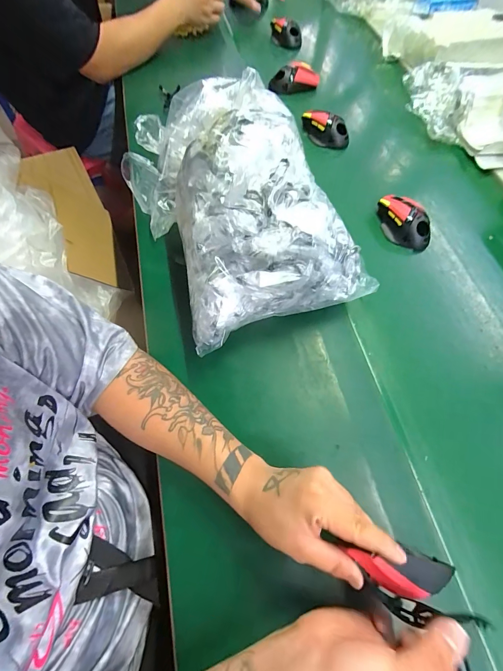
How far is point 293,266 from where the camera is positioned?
1.290 feet

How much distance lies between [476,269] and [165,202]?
530mm

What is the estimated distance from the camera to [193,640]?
12.74 inches

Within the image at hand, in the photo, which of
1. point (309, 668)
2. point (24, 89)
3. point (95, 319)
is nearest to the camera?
point (309, 668)

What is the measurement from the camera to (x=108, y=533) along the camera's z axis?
1.199 feet

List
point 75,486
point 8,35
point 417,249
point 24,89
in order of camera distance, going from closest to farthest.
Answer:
1. point 75,486
2. point 417,249
3. point 8,35
4. point 24,89

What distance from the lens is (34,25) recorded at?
667 millimetres

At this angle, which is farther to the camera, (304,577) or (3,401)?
(304,577)

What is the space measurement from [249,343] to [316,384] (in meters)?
0.113

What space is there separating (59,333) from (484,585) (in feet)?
1.681

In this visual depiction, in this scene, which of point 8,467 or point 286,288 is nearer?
point 8,467

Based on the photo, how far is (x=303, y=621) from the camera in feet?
0.883

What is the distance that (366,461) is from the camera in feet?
1.289

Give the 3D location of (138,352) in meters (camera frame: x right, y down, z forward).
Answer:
(-0.138, 0.021, 0.391)

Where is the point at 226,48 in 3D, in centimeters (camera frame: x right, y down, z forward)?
(-6.5, -73.9, 82.6)

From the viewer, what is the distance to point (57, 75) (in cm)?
73.9

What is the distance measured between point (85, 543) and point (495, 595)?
42.8cm

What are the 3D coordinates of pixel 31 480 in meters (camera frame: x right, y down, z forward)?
(-0.192, 0.126, 0.279)

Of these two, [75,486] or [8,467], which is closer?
[8,467]

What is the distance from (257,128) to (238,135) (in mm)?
27

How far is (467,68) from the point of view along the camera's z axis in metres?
0.621

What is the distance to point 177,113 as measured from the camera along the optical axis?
59.7 centimetres

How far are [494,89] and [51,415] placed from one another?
0.928 m
